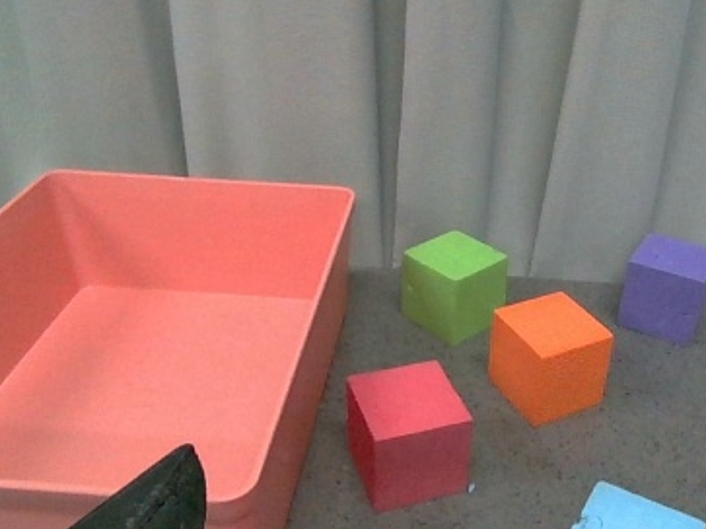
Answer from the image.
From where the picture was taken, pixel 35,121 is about 0.727 m away.
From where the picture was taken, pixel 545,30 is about 0.614 m away.
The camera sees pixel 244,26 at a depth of 0.637 m.
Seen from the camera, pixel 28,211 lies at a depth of 0.610 m.
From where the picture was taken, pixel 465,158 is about 0.651 m away.
